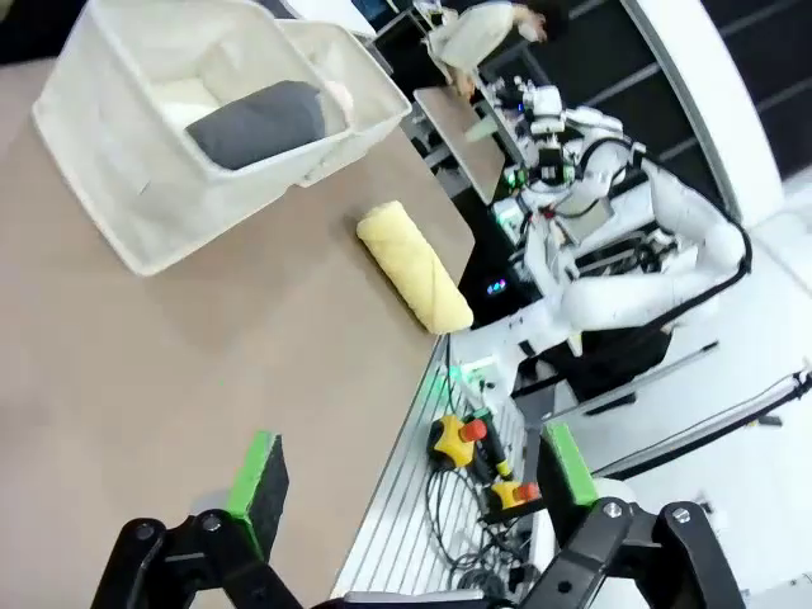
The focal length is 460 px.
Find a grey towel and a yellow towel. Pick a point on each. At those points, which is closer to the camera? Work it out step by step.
Grey towel: pixel (260, 119), depth ≈ 36.4 cm
Yellow towel: pixel (409, 265), depth ≈ 67.3 cm
Comparison: 36.4 < 67.3
Closer to the camera: grey towel
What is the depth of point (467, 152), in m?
2.191
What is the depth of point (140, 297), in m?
0.345
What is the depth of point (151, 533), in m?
0.086
